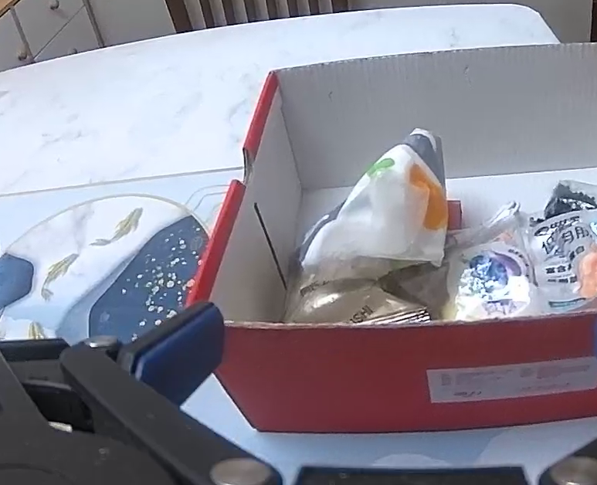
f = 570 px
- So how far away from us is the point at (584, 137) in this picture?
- 14.8 in
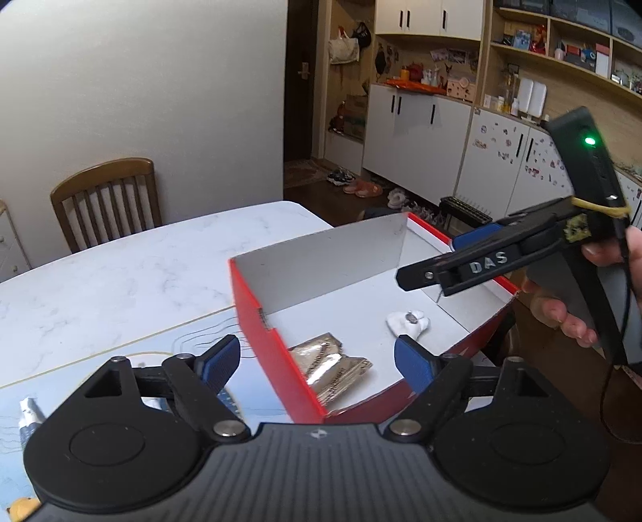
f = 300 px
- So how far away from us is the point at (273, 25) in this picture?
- 37.1 in
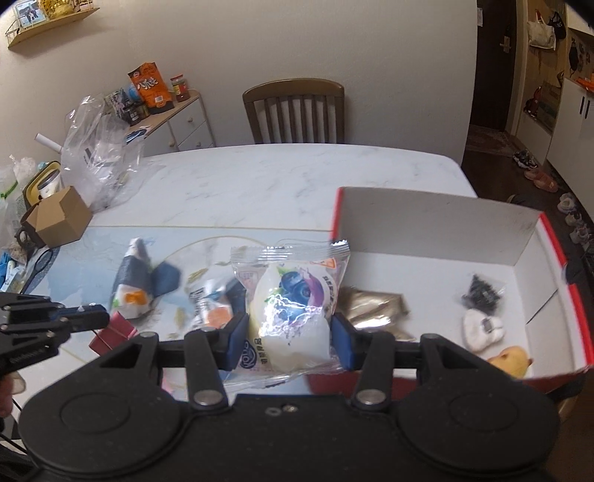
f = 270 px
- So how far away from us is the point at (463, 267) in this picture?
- 13.2 in
